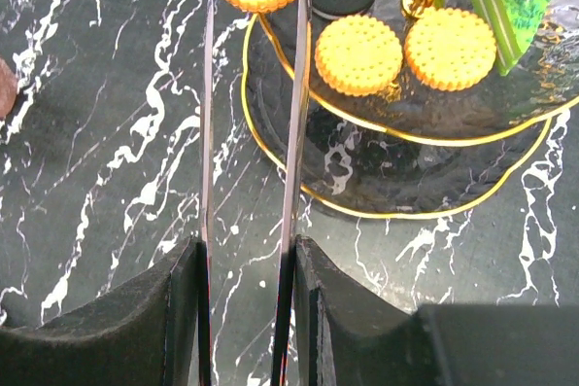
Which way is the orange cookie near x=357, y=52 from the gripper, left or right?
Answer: right
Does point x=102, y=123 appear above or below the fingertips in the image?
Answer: above
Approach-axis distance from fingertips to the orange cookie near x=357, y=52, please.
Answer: 4.9 inches
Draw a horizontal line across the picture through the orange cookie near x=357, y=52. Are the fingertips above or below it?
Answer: below
